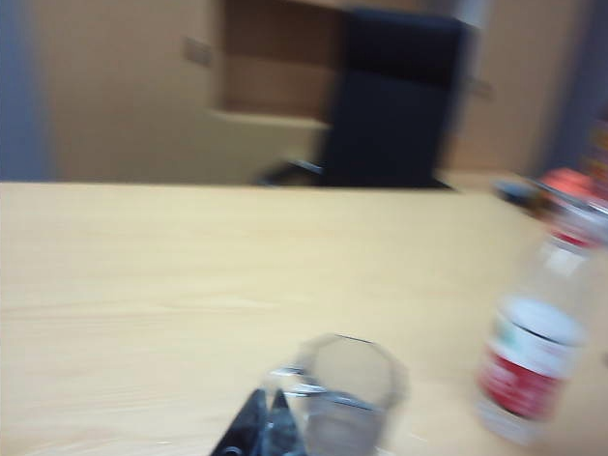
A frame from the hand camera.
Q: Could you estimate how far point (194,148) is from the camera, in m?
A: Around 1.571 m.
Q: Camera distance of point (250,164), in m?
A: Around 1.636 m.
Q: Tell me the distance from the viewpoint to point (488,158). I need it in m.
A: Around 2.160 m.
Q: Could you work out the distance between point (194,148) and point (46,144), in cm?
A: Around 48.6 cm.
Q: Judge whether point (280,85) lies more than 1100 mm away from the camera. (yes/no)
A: Yes.
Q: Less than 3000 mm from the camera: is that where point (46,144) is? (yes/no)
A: Yes.
